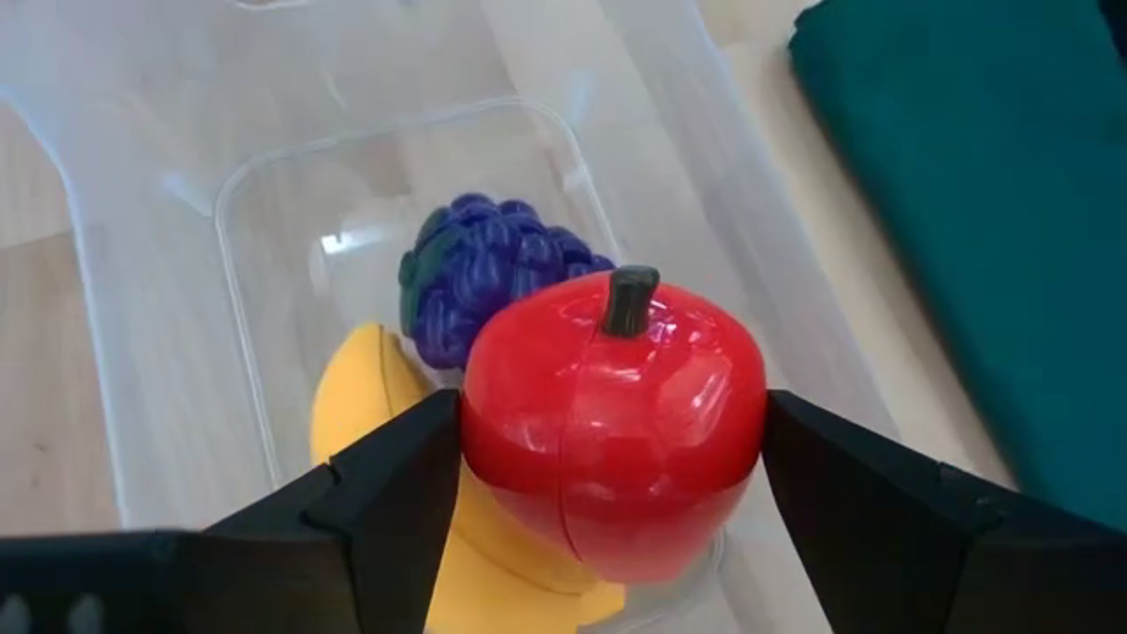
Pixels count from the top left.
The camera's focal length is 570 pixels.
**A puck slides from the tupperware horizontally toward the left border of the image. Will it go over the image's central vertical line?**
no

**Looking from the camera, where would a wedge on the tupperware stop it from drifting sideways into the red fruit at [617, 393], left or right?**
right

**Suppose a radar at the camera lens pinged once. Would the echo off the red fruit at [617, 393] arrive before the echo off the tupperware?**
yes

